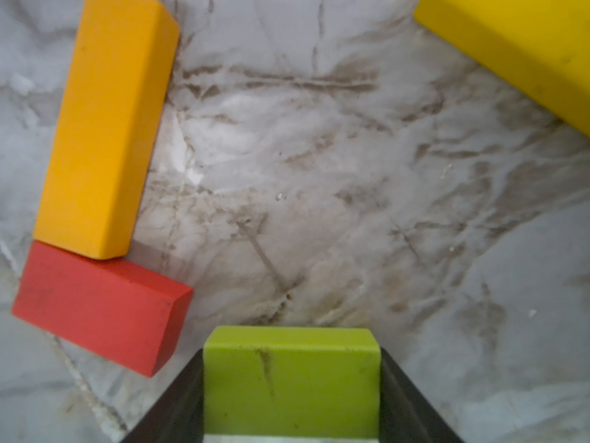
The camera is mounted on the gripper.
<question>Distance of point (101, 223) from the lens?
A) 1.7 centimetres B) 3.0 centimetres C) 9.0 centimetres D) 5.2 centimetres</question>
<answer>C</answer>
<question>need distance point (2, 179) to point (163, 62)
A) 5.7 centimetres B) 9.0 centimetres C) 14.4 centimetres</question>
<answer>B</answer>
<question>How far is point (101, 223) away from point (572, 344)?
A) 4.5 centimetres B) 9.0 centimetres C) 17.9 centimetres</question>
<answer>C</answer>
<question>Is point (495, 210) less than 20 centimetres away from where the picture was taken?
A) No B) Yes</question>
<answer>B</answer>
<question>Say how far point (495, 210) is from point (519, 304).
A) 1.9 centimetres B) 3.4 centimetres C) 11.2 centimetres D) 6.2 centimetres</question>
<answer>B</answer>
